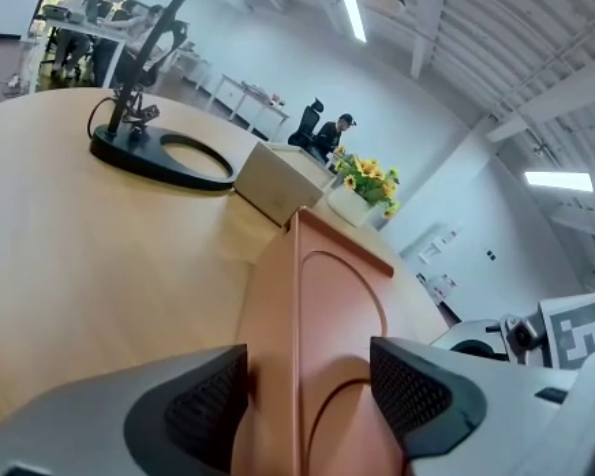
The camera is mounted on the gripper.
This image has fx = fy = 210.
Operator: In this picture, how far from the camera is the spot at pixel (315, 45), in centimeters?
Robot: 308.1
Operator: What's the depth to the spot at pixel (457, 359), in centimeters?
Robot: 6.4
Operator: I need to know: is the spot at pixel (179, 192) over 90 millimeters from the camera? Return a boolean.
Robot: True
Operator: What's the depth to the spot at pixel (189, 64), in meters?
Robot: 3.882
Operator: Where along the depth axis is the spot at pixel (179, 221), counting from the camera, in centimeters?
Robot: 19.0
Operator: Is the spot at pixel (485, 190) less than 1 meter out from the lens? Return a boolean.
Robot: False
